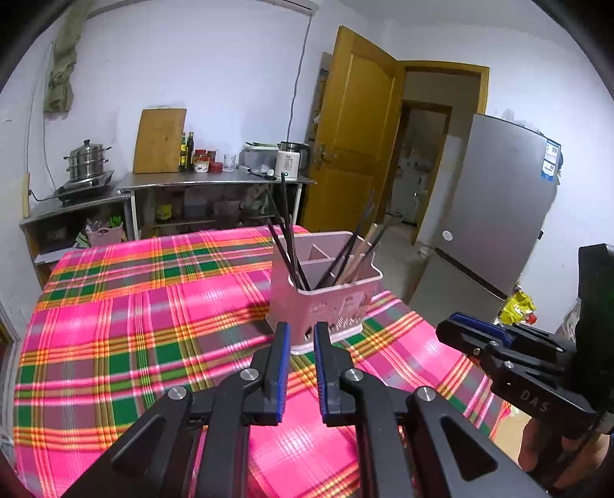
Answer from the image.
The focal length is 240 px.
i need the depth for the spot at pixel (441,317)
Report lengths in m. 1.11 m
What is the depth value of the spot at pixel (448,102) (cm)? 200 cm
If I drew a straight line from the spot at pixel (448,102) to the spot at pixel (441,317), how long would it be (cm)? 276 cm
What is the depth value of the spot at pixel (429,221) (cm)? 277 cm
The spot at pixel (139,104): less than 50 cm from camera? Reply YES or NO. NO
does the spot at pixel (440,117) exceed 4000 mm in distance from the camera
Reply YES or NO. NO
